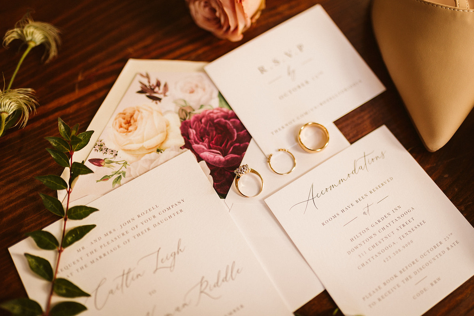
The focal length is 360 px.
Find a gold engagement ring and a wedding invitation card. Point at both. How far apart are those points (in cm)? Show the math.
Gold engagement ring: at (244, 172), depth ~ 22.1 cm
Wedding invitation card: at (294, 78), depth ~ 24.6 cm
Difference across the image ~ 7.1 cm
Depth difference = 24.6 - 22.1 = 2.5 cm
Total distance = sqrt(difference across the image**2 + depth difference**2) = sqrt(7.1**2 + 2.5**2) = 7.5 cm
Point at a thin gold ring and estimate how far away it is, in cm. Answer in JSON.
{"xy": [320, 128], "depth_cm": 23.5}
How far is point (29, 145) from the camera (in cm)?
22.9
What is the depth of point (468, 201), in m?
0.22
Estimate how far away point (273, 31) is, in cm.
25.7
